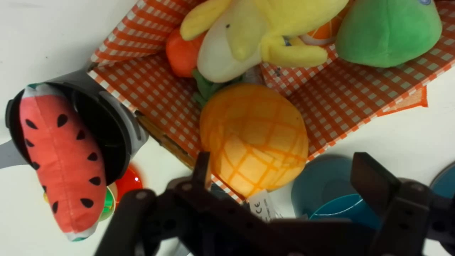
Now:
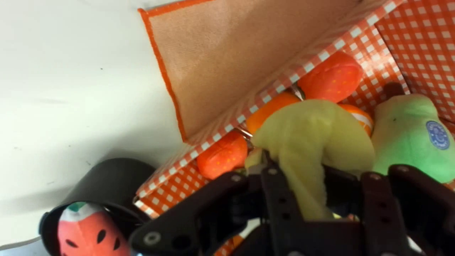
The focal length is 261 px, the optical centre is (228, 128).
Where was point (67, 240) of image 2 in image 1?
[26, 120]
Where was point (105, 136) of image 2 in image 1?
[79, 45]
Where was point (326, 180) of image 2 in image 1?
on the gripper
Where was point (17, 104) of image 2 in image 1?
out of view
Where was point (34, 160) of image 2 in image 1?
[15, 74]
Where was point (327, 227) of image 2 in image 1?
on the gripper
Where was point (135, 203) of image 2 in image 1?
[89, 73]
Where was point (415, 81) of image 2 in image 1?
out of view
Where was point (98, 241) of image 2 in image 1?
[58, 125]
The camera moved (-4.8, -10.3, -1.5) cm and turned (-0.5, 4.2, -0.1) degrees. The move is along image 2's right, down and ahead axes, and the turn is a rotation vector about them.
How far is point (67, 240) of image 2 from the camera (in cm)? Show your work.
In image 1: (26, 120)
Lens distortion: small
With the camera's turn undone = (26, 120) rotated by (0.5, -4.2, 0.1) degrees = (-7, 117)
Disparity in y = 117 - 240 = -123 px
Pixels from centre = 117 - 128 = -11 px
Depth = (focal length × move down - pixels from centre × move ahead) / disparity = (261 × (-10.3) - (-11) × (-1.5)) / (-123) = (-2688.3 - 16.5) / (-123) = -2704.8 / (-123) = 22.0 cm
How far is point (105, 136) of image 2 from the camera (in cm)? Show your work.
In image 1: (79, 45)
Lens distortion: small
With the camera's turn undone = (79, 45) rotated by (0.5, -4.2, 0.1) degrees = (52, 38)
Disparity in y = 38 - 136 = -98 px
Pixels from centre = 38 - 128 = -90 px
Depth = (focal length × move down - pixels from centre × move ahead) / disparity = (261 × (-10.3) - (-90) × (-1.5)) / (-98) = (-2688.3 - 135) / (-98) = -2823.3 / (-98) = 28.8 cm
